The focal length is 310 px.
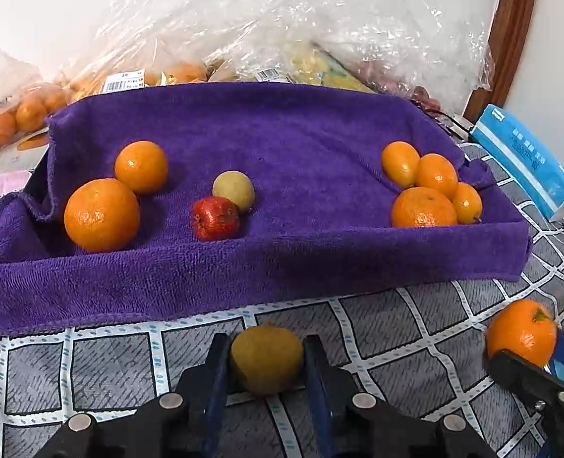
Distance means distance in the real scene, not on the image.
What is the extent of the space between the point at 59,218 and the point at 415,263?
190mm

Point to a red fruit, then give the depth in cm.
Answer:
(216, 218), 14.4 cm

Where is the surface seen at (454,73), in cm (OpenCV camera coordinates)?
(27.5, -25.7, 38.5)

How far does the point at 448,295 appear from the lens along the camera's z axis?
0.158m

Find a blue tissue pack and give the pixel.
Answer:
(524, 160)

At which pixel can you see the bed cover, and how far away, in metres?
[395, 333], 0.137 metres

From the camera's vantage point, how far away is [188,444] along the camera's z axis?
58 millimetres

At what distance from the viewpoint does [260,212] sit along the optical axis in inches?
7.06

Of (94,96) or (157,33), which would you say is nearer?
(94,96)

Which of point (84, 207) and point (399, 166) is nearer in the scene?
point (84, 207)

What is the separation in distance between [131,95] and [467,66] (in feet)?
1.548

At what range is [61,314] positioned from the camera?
4.08 inches

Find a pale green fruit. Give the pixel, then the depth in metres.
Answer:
(233,189), 0.163 metres

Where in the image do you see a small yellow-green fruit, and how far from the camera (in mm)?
(265, 358), 99 mm

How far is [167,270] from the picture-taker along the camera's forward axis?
0.108 metres

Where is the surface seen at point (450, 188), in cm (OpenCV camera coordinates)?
(11.6, -3.0, 18.6)

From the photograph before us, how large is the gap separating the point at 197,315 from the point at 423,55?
35.8 centimetres

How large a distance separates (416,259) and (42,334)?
0.188m

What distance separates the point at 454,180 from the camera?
18.7 centimetres

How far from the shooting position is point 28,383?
0.084 m

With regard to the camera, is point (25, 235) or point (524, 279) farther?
point (524, 279)

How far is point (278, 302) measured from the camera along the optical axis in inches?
5.44

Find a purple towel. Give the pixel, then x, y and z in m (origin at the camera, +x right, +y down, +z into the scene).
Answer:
(221,269), at (-0.023, 0.015, 0.115)
